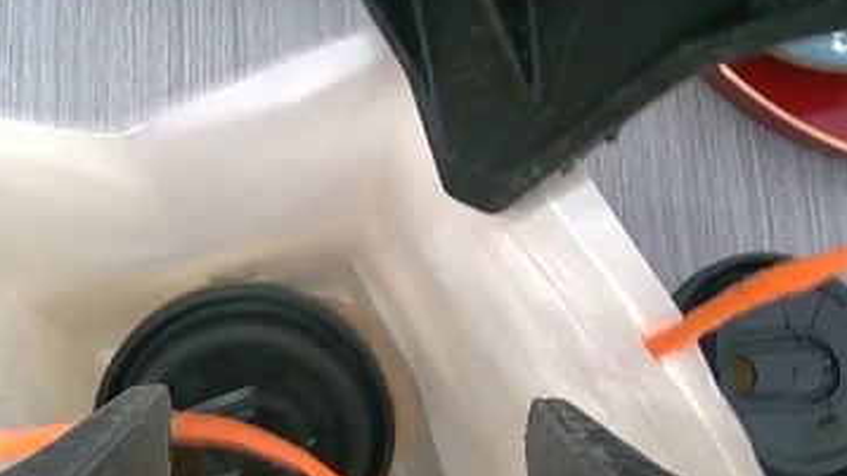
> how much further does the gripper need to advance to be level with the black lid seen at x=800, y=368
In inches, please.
About 4.1 inches along the axis.
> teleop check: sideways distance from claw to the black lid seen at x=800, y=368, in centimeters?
Probably 15.2 centimeters to the right.
